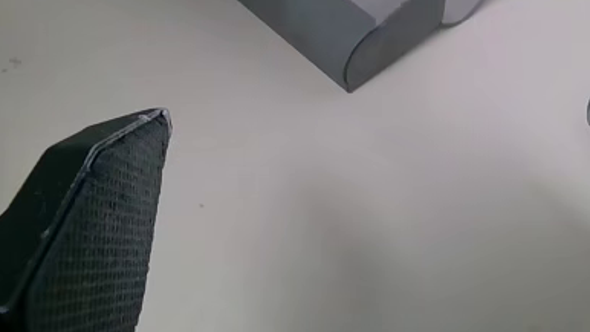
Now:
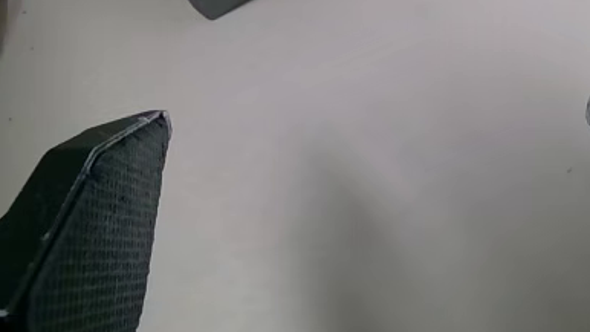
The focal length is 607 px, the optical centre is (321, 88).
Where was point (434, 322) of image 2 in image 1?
out of view
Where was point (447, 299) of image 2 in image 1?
out of view
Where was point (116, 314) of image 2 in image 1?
on the gripper
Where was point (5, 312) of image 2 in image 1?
on the gripper
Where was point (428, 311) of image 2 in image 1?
out of view
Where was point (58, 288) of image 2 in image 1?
on the gripper
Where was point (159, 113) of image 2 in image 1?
on the gripper
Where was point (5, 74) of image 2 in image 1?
out of view
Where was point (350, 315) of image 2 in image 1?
out of view
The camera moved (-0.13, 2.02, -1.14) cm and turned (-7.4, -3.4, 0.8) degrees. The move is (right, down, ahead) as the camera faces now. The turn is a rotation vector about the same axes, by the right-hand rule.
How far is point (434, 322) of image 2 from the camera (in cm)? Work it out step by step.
In image 1: out of view, so can't triangulate
Estimated depth ≈ 16.0 cm
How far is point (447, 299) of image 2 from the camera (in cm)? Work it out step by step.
In image 1: out of view, so can't triangulate
Estimated depth ≈ 16.3 cm
